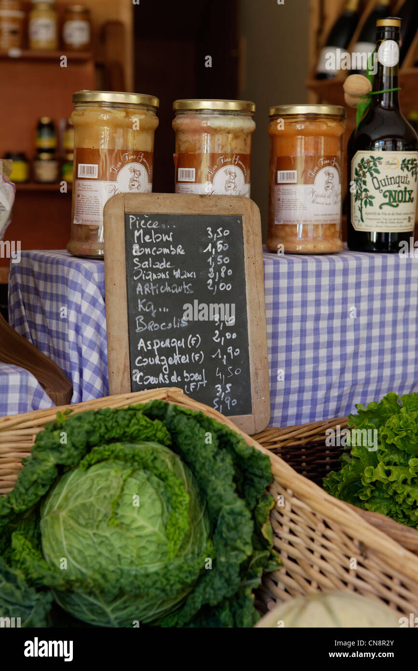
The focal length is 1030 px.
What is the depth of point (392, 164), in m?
1.195
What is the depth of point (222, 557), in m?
0.859
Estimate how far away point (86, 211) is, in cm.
109.0
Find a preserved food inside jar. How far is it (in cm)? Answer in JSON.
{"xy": [108, 158], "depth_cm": 107.2}
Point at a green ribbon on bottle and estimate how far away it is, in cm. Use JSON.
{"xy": [368, 96], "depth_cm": 123.6}
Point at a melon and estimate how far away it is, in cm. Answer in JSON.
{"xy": [330, 612], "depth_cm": 81.4}
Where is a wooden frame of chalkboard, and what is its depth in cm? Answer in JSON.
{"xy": [248, 310], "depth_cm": 110.9}
